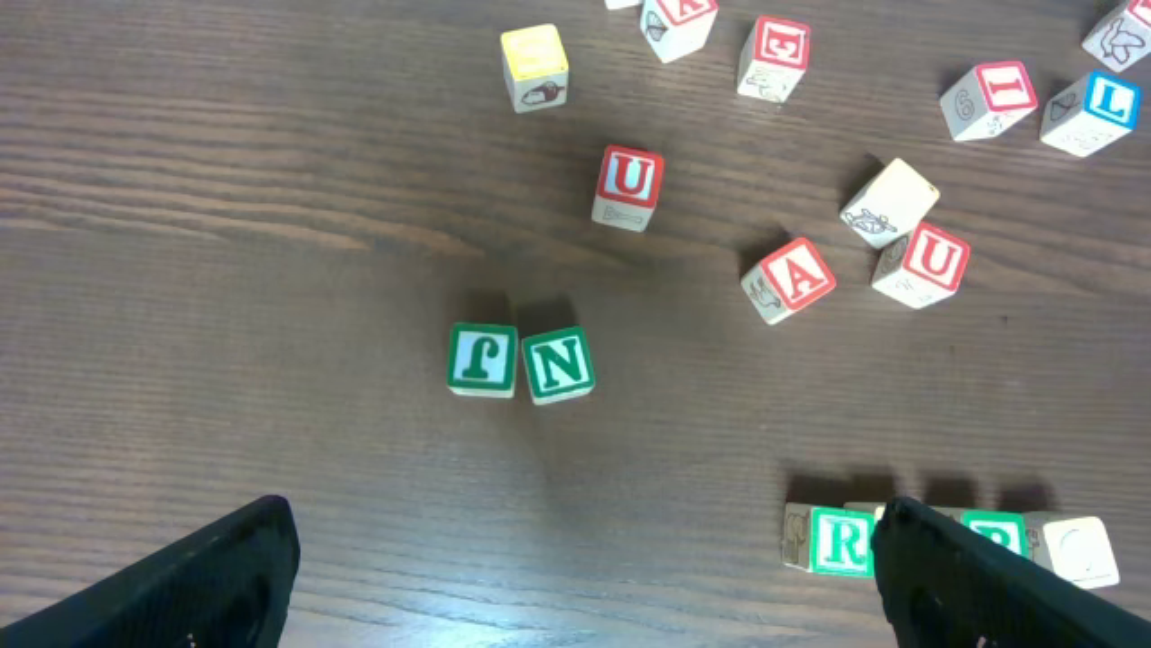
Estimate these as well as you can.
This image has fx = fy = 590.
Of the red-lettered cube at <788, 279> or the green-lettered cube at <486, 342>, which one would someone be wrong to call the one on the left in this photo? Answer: the red-lettered cube
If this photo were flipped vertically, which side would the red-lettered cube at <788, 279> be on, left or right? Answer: right
